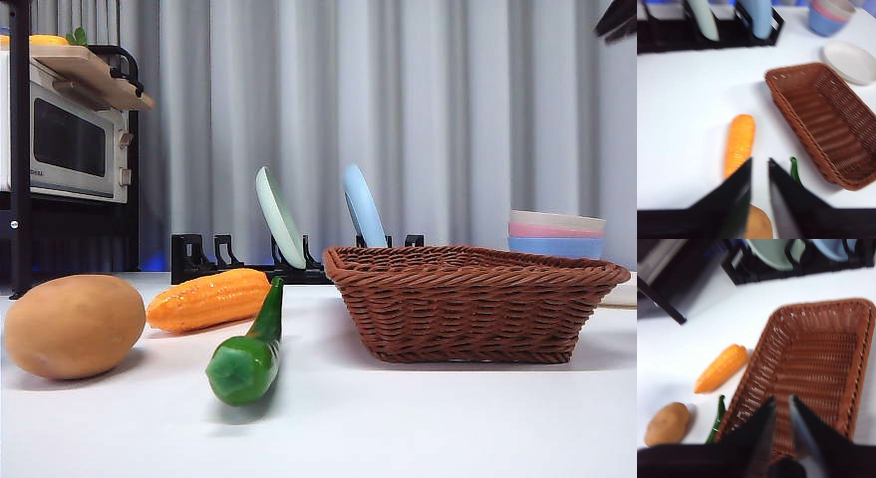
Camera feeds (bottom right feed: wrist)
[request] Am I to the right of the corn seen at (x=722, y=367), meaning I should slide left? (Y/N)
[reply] Y
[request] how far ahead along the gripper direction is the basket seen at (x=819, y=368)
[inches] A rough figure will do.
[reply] 9 in from the fingertips.
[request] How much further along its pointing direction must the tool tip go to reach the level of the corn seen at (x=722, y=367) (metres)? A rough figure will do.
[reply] That'd be 0.29 m.
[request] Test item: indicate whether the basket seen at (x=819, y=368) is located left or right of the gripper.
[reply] The answer is right.
